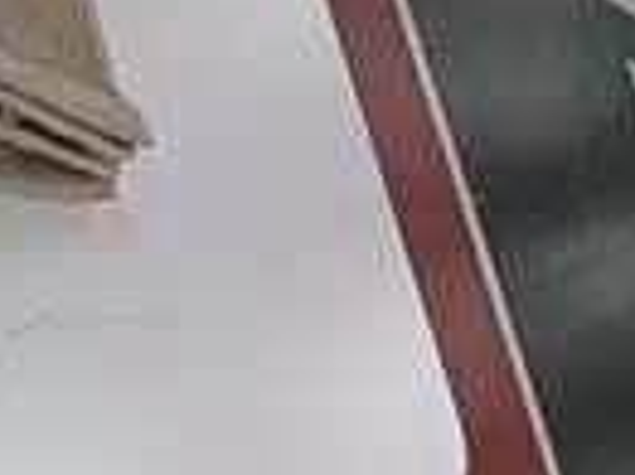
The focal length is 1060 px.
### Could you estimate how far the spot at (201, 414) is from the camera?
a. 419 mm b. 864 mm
a

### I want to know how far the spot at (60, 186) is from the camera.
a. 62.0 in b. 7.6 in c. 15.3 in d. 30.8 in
c

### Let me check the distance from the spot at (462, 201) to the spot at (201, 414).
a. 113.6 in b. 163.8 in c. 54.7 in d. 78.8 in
a

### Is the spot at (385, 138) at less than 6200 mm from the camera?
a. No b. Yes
b

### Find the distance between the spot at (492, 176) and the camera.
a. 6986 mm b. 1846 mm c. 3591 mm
c

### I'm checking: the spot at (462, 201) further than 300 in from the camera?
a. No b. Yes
a

